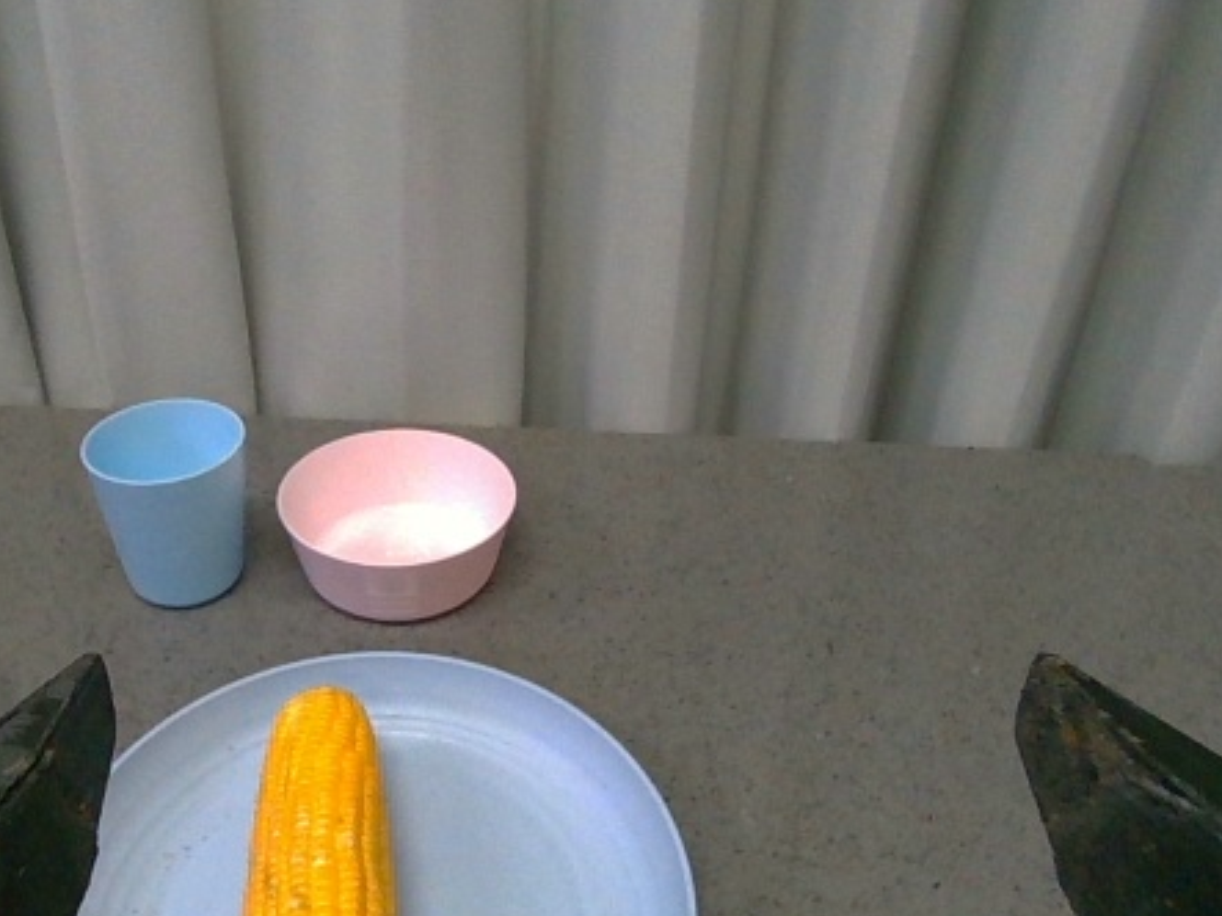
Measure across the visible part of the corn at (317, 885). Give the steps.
Actual size ≈ 4.7 cm
Edge pixels: (246, 885), (393, 885)
Size in the image = 393 − 246 = 147 px
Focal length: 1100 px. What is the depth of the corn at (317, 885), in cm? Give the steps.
Distance from the camera = focal length × actual size ÷ size in the image = 1100 × 4.7 ÷ 147 = 35.2 cm
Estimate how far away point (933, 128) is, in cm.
60.1
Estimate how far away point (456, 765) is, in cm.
44.4
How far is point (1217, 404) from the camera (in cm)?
63.2
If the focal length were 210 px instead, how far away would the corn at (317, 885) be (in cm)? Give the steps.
Distance from the camera = focal length × actual size ÷ size in the image = 210 × 4.7 ÷ 147 = 6.7 cm
